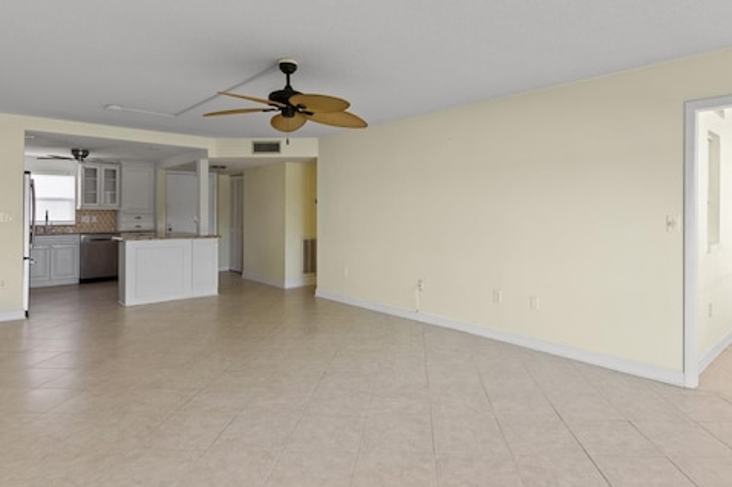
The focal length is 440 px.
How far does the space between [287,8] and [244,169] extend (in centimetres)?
639

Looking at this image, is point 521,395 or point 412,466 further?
point 521,395

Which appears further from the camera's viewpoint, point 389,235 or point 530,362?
point 389,235

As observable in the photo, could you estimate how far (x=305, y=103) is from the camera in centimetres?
290

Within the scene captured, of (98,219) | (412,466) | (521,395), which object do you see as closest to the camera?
(412,466)

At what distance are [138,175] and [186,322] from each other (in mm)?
4657

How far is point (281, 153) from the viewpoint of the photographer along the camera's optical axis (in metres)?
6.70

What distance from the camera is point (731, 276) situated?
13.7ft

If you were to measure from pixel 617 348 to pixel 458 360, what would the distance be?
4.29 feet

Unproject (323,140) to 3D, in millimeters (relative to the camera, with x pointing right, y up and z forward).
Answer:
(-600, 1554, 6569)

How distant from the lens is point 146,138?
6.32 m

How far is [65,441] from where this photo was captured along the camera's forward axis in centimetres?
265

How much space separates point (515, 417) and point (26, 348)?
4420 millimetres

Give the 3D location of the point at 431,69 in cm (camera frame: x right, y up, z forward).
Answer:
(53, 140, 344)

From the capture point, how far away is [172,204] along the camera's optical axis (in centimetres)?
907

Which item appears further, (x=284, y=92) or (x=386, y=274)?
(x=386, y=274)

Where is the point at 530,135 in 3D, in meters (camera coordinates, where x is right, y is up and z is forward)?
(1.57, 1.03, 4.01)

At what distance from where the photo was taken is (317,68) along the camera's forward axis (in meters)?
3.38

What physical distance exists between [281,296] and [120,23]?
15.4 ft

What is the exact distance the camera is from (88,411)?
3.04 m

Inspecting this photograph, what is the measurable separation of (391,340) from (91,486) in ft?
8.90

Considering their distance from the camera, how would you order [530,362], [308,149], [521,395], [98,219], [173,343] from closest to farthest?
[521,395]
[530,362]
[173,343]
[308,149]
[98,219]

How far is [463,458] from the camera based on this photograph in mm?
2322
